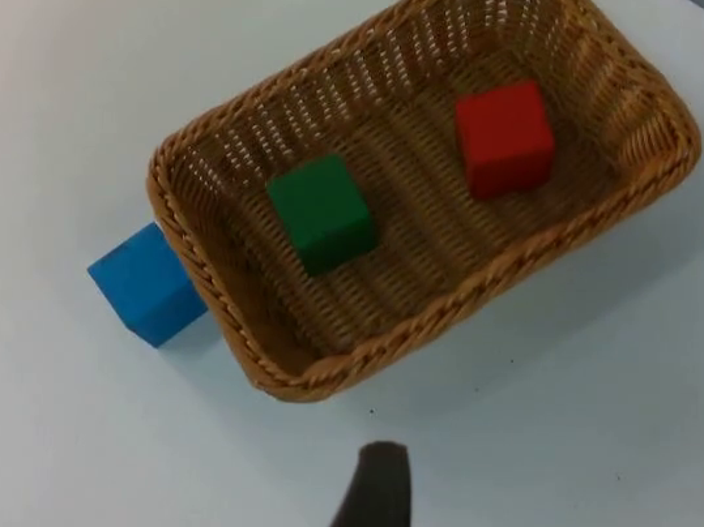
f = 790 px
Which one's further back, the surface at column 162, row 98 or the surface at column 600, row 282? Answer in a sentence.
The surface at column 162, row 98 is further away.
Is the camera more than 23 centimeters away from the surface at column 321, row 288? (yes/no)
yes
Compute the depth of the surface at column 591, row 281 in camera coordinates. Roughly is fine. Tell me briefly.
Roughly 49 centimeters.
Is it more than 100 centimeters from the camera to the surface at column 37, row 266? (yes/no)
no
